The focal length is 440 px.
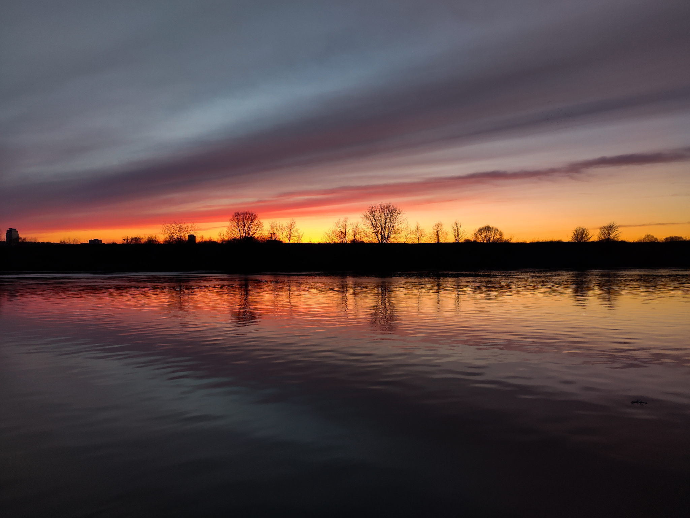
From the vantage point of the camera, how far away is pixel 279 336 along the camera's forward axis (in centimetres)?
1900

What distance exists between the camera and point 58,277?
71.7 m

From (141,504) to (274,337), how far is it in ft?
41.9

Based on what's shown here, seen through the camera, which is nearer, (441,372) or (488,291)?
(441,372)

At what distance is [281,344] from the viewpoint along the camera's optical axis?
1705cm

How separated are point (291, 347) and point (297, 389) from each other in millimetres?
5365

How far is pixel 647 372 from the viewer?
1246cm

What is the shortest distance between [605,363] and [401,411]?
7.95 metres

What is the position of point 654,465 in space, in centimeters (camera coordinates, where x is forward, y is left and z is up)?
(695, -487, -324)

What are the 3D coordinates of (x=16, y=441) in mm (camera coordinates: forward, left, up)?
(8000, 5955, -3315)

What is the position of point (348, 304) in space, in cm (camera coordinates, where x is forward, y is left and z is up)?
(3055, -22, -314)

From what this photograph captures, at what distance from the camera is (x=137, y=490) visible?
636cm

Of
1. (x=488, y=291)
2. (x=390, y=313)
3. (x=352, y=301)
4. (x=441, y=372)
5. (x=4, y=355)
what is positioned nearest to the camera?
(x=441, y=372)

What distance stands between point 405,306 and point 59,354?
1950 centimetres

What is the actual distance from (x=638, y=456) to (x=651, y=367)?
23.6ft

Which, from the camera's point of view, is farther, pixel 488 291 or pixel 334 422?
pixel 488 291

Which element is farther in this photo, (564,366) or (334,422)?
(564,366)

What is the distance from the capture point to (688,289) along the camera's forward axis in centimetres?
4116

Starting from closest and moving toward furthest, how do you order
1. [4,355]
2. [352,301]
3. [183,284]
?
[4,355] < [352,301] < [183,284]

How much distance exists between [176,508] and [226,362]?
27.0ft

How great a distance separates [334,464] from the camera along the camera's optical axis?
280 inches

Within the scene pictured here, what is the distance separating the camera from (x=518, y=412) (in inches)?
367

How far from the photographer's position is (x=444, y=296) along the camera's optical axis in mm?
35938
